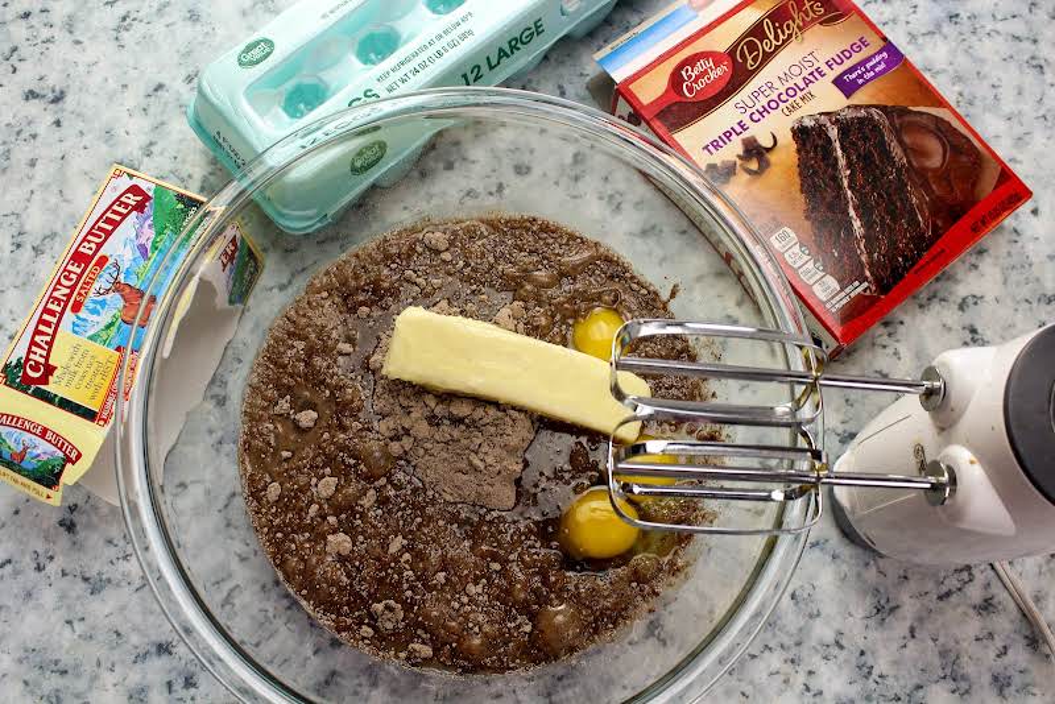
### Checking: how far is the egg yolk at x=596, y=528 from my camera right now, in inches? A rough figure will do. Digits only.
24

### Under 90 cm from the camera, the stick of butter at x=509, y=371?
yes

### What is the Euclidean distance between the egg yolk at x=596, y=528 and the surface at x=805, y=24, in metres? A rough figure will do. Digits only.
0.28

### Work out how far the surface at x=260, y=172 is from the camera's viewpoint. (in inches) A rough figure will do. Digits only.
24

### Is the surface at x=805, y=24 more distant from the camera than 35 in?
no

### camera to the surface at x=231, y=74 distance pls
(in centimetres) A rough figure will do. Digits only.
63

